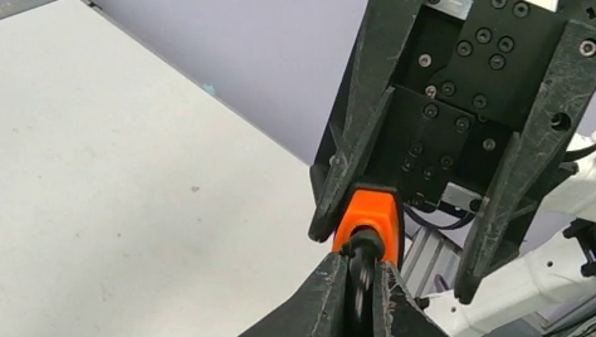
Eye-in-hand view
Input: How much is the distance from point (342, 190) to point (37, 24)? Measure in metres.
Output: Around 0.859 m.
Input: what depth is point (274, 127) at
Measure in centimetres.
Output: Around 99.0 cm.
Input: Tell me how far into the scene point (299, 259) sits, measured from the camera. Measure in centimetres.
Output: Around 79.6 cm.
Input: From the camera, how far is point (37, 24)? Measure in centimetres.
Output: Around 90.6 cm.
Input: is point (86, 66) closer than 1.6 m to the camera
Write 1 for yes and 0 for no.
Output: 1
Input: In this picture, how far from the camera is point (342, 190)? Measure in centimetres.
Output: Around 18.3 cm.
